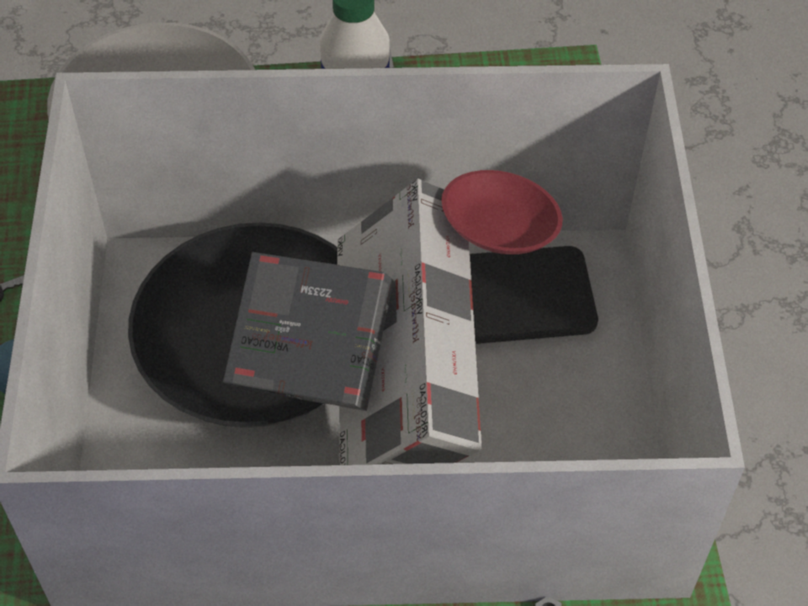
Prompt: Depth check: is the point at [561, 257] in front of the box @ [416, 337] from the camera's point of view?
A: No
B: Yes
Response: A

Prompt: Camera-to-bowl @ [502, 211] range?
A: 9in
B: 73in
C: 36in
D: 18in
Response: C

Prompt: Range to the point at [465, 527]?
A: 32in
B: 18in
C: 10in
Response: A

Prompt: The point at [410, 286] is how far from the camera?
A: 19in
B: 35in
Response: B

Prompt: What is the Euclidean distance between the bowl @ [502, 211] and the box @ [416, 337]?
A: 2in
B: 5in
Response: B

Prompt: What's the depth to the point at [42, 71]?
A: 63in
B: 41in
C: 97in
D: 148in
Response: C

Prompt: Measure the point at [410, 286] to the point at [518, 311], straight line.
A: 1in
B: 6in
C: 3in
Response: B

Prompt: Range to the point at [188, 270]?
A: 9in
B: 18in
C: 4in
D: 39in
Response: D

